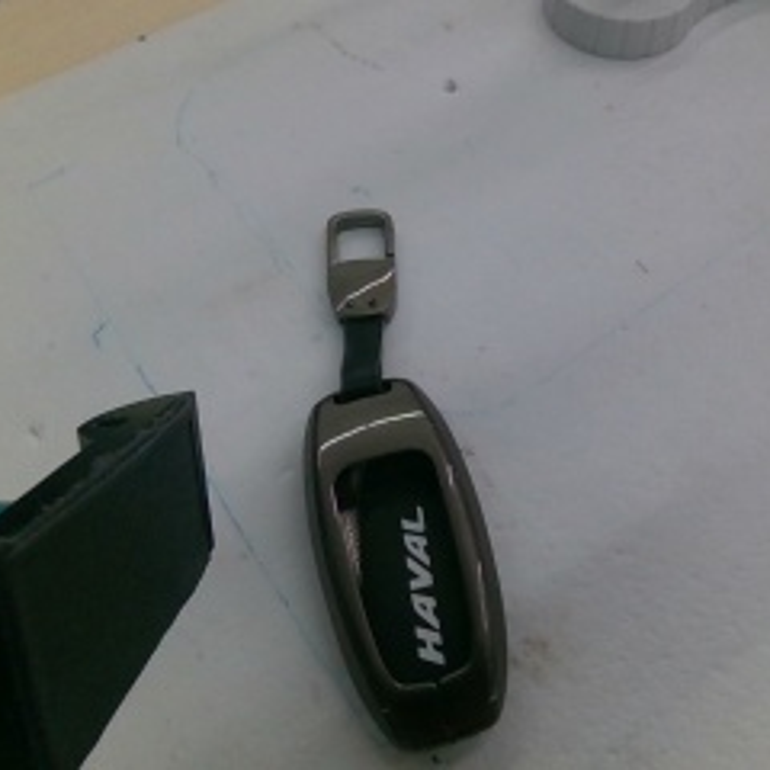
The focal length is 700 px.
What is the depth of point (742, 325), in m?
0.211
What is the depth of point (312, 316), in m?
0.211
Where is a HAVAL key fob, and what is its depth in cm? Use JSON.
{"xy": [399, 524], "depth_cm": 16.5}
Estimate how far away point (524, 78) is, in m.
0.263
